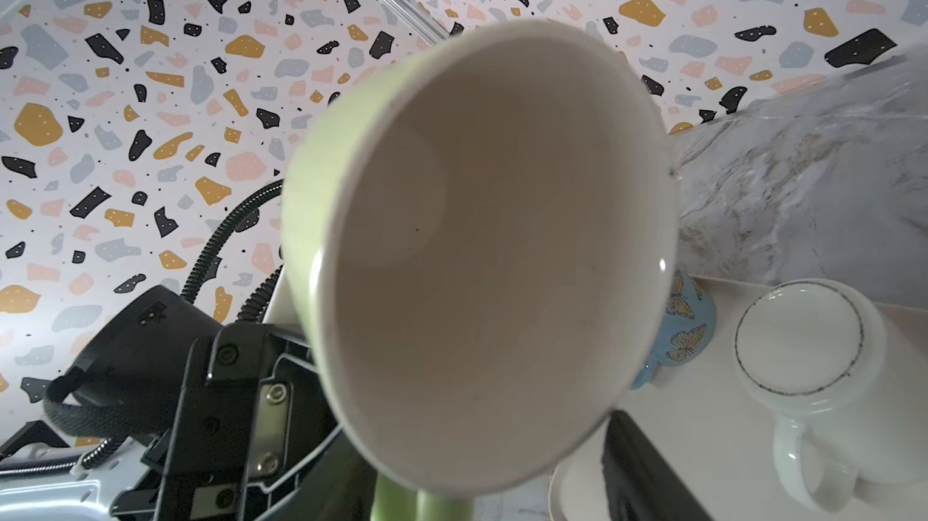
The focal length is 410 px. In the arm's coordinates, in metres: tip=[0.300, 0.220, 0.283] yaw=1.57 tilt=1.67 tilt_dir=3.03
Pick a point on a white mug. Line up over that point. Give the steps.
White mug: pixel (843, 381)
Where the gripper would land: below the picture
Gap right in the picture ≈ 0.068 m
Gap up in the picture ≈ 0.099 m
Picture right, in the arm's axes = (cos(yaw), sin(yaw)) = (cos(1.57), sin(1.57)) = (0.001, 1.000)
Picture up, in the arm's axes = (-sin(yaw), cos(yaw)) = (-1.000, 0.001)
Move = gap right * picture right + gap up * picture up = 0.068 * (0.001, 1.000) + 0.099 * (-1.000, 0.001) = (-0.099, 0.068) m
Target = tip + move = (0.300, 0.220) + (-0.099, 0.068) = (0.201, 0.288) m
Distance to move = sqrt((-0.099)^2 + 0.068^2) = 0.120 m
Lined up before the move (within 0.02 m)? 0.120 >= 0.02, so no
